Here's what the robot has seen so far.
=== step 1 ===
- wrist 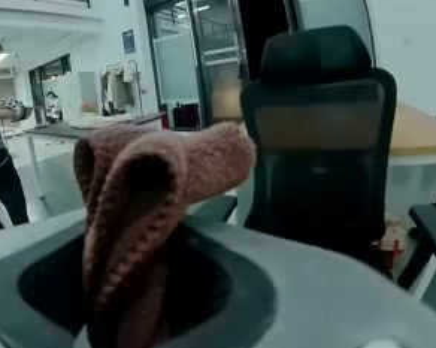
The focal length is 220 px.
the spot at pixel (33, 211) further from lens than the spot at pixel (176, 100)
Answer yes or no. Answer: no
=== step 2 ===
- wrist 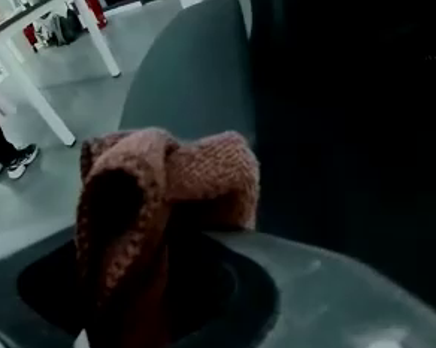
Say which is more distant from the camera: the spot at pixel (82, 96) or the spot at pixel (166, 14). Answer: spot at pixel (166, 14)
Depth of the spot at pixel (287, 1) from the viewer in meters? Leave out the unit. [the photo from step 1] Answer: 2.66
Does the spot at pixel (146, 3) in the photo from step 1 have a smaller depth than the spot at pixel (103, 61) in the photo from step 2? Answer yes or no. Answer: no
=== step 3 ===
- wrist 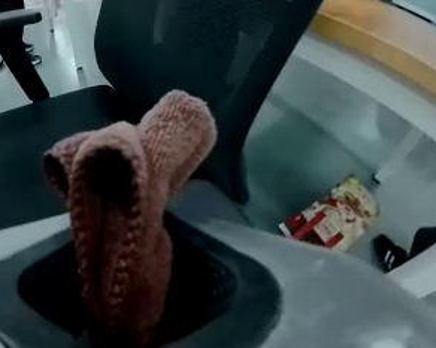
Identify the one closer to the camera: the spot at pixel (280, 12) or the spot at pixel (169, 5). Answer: spot at pixel (280, 12)
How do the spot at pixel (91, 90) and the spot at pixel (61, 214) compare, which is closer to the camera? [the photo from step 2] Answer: spot at pixel (61, 214)
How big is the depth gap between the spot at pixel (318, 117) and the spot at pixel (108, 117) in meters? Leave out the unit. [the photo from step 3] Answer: 0.98
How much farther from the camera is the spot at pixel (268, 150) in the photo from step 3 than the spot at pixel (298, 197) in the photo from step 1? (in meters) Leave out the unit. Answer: 0.37
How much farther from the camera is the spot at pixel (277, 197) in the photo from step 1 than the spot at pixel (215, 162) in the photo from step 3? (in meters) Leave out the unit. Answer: 0.49
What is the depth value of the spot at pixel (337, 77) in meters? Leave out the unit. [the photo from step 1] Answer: 0.70
